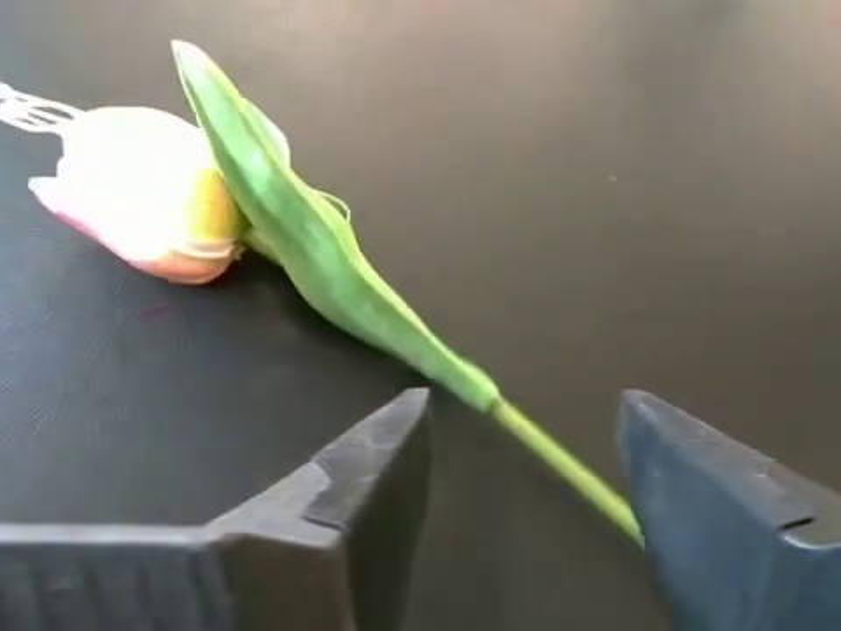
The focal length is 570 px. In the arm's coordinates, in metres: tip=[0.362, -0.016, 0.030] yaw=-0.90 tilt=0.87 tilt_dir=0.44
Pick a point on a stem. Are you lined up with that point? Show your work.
Stem: at (508, 418)
Where the gripper would land, going straight down: (478, 469)
Offset right in the image ~ 0.006 m
Offset up in the image ~ 0.011 m
Image right, in the arm's axes = (cos(yaw), sin(yaw)) = (cos(-0.90), sin(-0.90)) = (0.622, -0.783)
Image up, in the arm's axes = (-sin(yaw), cos(yaw)) = (0.783, 0.622)
Move = offset right * image right + offset up * image up = 0.006 * (0.622, -0.783) + 0.011 * (0.783, 0.622) = (0.012, 0.002) m
Target = tip + move = (0.362, -0.016) + (0.012, 0.002) = (0.374, -0.014) m
Distance to move = sqrt(0.012**2 + 0.002**2) = 0.012 m
Lined up (within 0.02 m)? 0.012 < 0.02, so yes
